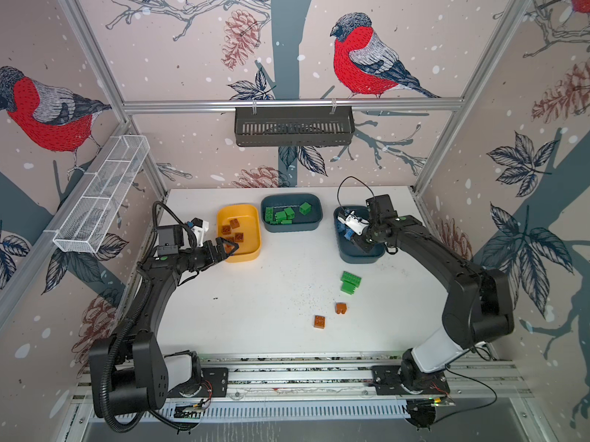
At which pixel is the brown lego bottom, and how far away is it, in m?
(319, 321), 0.840 m
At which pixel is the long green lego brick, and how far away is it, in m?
(269, 210), 1.144 m
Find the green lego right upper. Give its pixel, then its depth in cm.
(350, 278), 94.2 cm
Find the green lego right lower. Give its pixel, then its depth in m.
(347, 287), 0.926 m
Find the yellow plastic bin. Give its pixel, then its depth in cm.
(240, 223), 111.6 cm
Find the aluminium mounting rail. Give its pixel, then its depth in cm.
(300, 378), 76.0 cm
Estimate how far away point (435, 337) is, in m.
0.57
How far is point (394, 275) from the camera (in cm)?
96.4
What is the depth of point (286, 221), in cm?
110.3
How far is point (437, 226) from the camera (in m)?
1.15
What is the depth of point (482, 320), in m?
0.46
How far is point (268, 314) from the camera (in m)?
0.88
